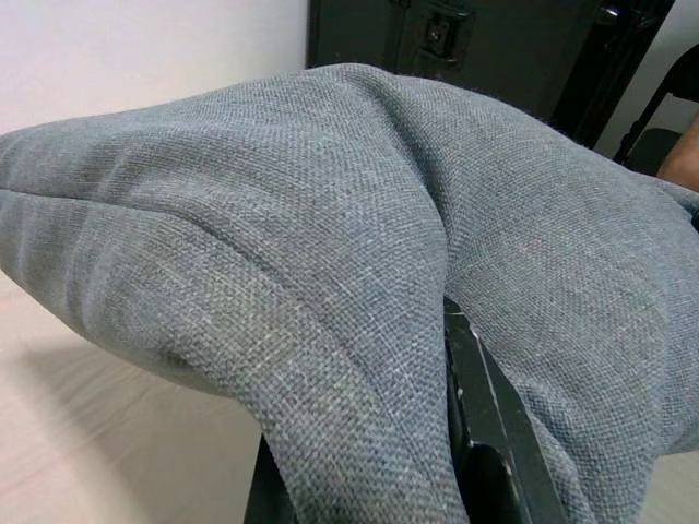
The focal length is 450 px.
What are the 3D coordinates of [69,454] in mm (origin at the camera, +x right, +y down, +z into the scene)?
(-266, 183, 417)

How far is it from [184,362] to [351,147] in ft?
0.174

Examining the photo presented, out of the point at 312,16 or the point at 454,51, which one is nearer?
the point at 454,51

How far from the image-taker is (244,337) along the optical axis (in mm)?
61

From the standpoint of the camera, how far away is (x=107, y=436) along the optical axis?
437 mm

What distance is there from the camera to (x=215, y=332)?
2.46 inches

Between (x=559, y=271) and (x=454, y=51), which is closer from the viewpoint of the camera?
(x=559, y=271)

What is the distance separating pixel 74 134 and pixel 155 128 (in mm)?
41

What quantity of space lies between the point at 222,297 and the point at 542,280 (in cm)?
7.4

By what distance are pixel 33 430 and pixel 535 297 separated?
1.656ft

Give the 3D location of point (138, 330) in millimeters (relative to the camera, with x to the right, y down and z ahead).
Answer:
(-35, 11, 72)

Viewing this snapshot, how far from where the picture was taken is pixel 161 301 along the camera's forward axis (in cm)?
6.9

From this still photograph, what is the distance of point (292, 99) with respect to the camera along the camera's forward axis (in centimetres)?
11.2

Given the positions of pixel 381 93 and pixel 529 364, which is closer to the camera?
pixel 529 364

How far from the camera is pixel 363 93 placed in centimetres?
12.1

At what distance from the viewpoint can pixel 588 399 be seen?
8.2 centimetres

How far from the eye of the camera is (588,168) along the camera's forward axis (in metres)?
0.135

